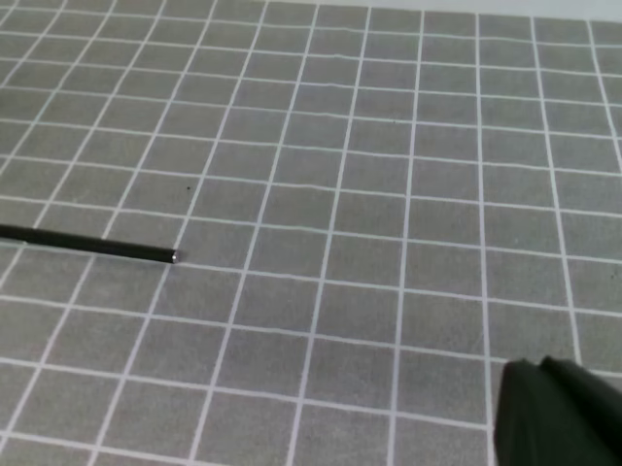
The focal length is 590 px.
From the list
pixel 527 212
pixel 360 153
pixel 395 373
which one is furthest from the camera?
pixel 360 153

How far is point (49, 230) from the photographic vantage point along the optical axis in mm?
396

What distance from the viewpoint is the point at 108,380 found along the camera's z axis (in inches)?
12.97

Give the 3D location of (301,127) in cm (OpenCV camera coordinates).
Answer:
(0.1, -9.6, 46.5)

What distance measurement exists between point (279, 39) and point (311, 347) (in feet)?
1.064

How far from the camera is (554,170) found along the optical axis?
427mm

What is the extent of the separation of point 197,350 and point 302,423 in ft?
0.245

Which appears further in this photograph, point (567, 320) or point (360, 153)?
point (360, 153)

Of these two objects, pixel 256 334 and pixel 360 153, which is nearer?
pixel 256 334

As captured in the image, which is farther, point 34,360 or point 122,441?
point 34,360

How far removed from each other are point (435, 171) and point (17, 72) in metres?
0.367

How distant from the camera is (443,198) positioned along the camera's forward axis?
0.412m

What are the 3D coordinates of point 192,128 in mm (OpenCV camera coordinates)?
(-85, -96, 467)

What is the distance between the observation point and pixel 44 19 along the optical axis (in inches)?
22.39

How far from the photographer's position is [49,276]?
1.233 feet

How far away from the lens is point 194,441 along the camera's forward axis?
1.006ft

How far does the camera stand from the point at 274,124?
46.9 centimetres

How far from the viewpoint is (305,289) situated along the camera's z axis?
365 millimetres

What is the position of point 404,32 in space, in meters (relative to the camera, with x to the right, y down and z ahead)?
(0.095, -0.200, 0.547)

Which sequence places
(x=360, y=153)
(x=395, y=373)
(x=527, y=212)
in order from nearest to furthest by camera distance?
(x=395, y=373)
(x=527, y=212)
(x=360, y=153)

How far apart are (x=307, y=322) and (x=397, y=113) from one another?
0.211m

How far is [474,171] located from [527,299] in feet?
0.372

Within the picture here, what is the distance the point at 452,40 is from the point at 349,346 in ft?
1.093
